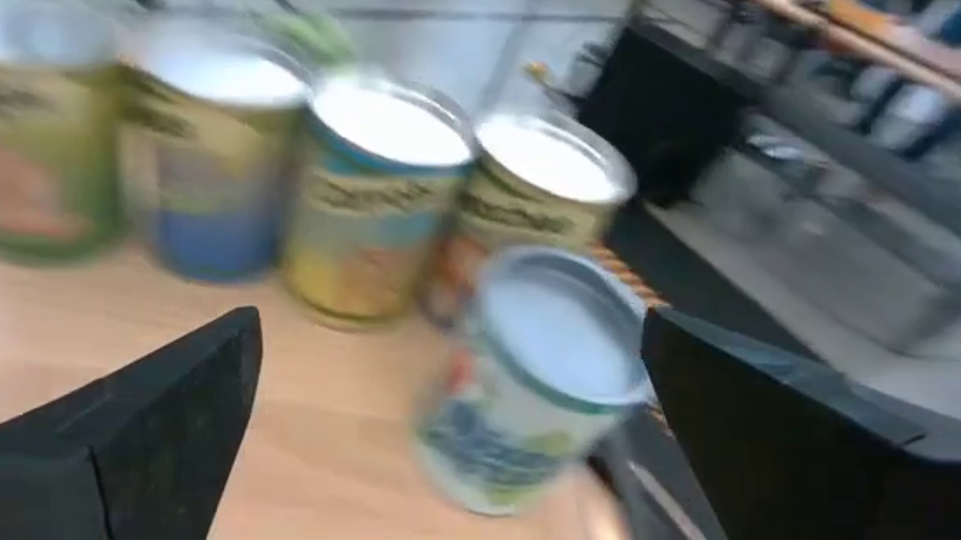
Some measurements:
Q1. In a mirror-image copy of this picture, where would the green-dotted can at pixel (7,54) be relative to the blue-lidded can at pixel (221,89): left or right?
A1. right

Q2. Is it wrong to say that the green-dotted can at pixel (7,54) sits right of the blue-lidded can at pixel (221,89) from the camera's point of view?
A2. yes

